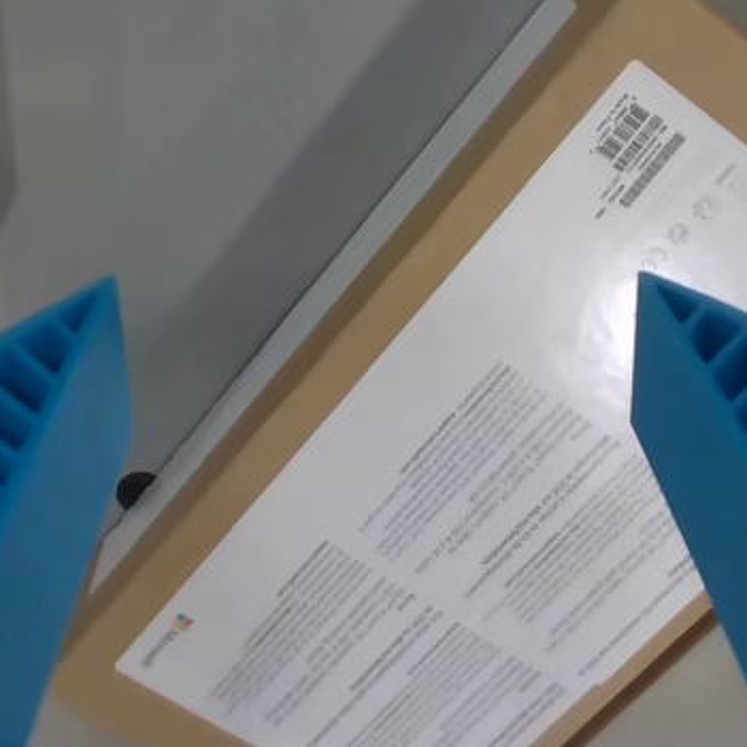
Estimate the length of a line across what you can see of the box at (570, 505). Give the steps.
Physical span ≈ 15.4 cm
Opposite edges: (330, 309), (705, 616)
Apparent span = sqrt((705 - 330)^2 + (616 - 309)^2) = 485 px
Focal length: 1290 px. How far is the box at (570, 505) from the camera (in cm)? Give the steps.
Distance from the camera = focal length * physical span / apparent span = 1290 * 15.4 / 485 = 41.0 cm
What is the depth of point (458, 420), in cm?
37.2
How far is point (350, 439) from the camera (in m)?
0.38
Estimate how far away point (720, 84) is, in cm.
33.0
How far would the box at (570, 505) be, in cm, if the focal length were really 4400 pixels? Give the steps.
Distance from the camera = focal length * physical span / apparent span = 4400 * 15.4 / 485 = 139.7 cm
